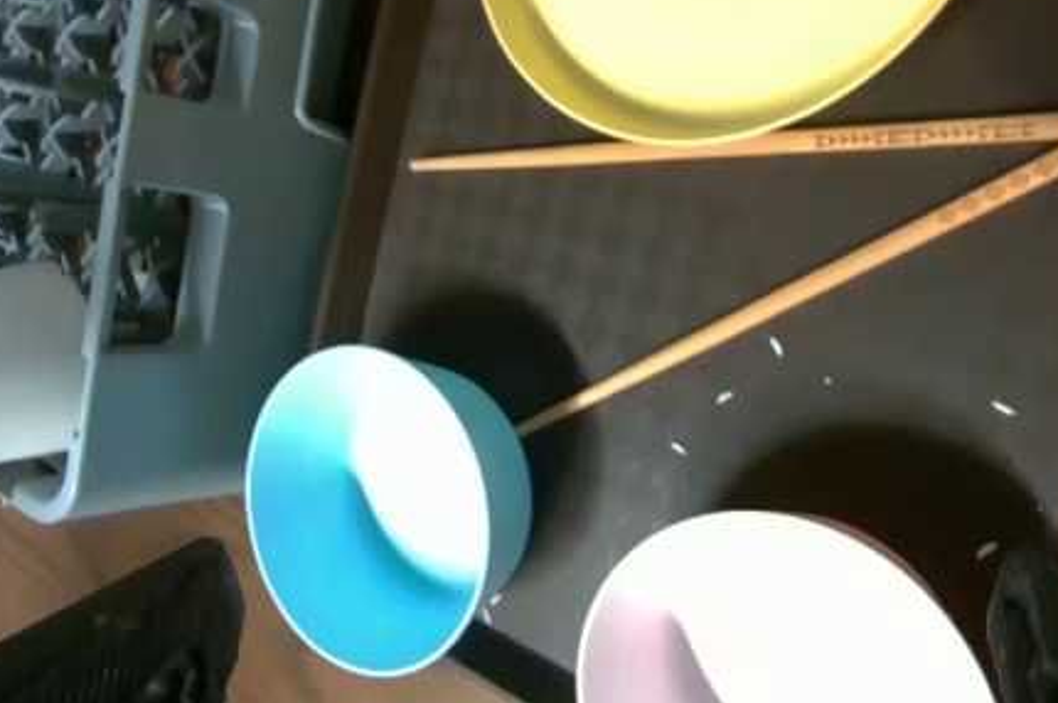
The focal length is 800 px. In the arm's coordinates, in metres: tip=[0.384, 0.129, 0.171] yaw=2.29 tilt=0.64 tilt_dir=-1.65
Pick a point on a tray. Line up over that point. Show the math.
Tray: pixel (936, 396)
Spot straight below the gripper: (863, 441)
Error right in the picture ≈ 0.022 m
Error up in the picture ≈ 0.014 m
Picture right, in the arm's axes = (cos(yaw), sin(yaw)) = (cos(2.29), sin(2.29)) = (-0.659, 0.752)
Picture up, in the arm's axes = (-sin(yaw), cos(yaw)) = (-0.752, -0.659)
Move = error right * picture right + error up * picture up = 0.022 * (-0.659, 0.752) + 0.014 * (-0.752, -0.659) = (-0.025, 0.007) m
New position = tip + move = (0.384, 0.129) + (-0.025, 0.007) = (0.359, 0.136) m
Distance to move = sqrt((-0.025)^2 + 0.007^2) = 0.026 m
Lined up to begin with (within 0.02 m)? 0.026 >= 0.02, so no
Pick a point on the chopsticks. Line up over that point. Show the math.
Chopsticks: pixel (884, 251)
Spot straight below the gripper: (863, 441)
Error right in the picture ≈ 0.007 m
Error up in the picture ≈ 0.059 m
Picture right, in the arm's axes = (cos(yaw), sin(yaw)) = (cos(2.29), sin(2.29)) = (-0.659, 0.752)
Picture up, in the arm's axes = (-sin(yaw), cos(yaw)) = (-0.752, -0.659)
Move = error right * picture right + error up * picture up = 0.007 * (-0.659, 0.752) + 0.059 * (-0.752, -0.659) = (-0.049, -0.034) m
New position = tip + move = (0.384, 0.129) + (-0.049, -0.034) = (0.335, 0.095) m
Distance to move = sqrt((-0.049)^2 + (-0.034)^2) = 0.060 m
Lined up to begin with (within 0.02 m)? 0.060 >= 0.02, so no
